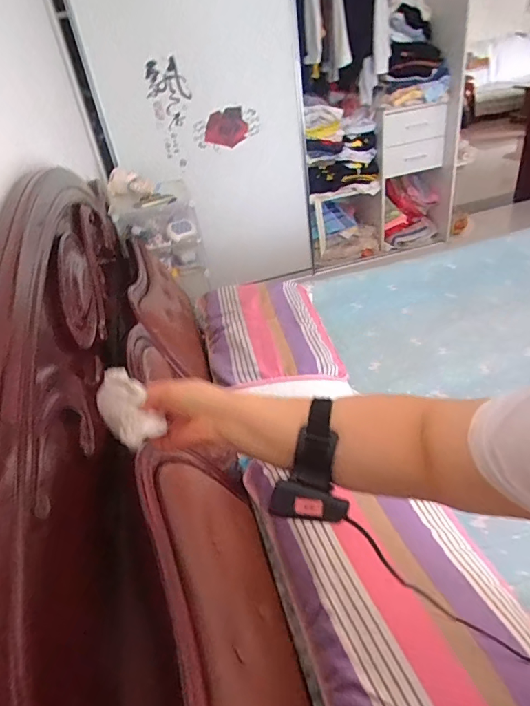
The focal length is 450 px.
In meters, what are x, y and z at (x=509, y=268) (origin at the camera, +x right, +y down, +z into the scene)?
(0.912, -0.315, 1.675)

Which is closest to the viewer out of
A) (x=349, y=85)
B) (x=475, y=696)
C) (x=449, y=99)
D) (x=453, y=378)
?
(x=475, y=696)

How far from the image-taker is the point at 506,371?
1340 mm

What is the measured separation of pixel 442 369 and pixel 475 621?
814mm

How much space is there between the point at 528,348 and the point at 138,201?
1488mm

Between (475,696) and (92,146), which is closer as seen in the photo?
(475,696)

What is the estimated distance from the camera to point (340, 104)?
7.699ft

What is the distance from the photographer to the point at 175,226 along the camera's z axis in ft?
5.765

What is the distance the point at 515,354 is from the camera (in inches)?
53.14

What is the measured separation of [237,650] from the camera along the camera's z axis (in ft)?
1.991

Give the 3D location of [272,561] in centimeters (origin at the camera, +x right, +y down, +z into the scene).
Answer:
(1.5, 40.3, 89.5)

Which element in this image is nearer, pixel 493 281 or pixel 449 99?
pixel 493 281

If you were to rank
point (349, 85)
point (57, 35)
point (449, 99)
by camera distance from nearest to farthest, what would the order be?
point (57, 35) < point (449, 99) < point (349, 85)

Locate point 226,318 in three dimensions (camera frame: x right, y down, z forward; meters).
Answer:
(-0.123, -0.111, 1.427)

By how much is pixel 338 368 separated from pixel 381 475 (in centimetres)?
90.3

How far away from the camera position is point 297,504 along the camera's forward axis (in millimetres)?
416

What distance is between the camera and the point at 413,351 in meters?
1.461

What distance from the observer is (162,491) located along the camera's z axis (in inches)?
27.52

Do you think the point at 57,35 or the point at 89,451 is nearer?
the point at 89,451

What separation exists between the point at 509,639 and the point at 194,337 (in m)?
1.035

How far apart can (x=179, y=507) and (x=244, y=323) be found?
775mm

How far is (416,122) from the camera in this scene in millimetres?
2301

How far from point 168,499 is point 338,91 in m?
2.333
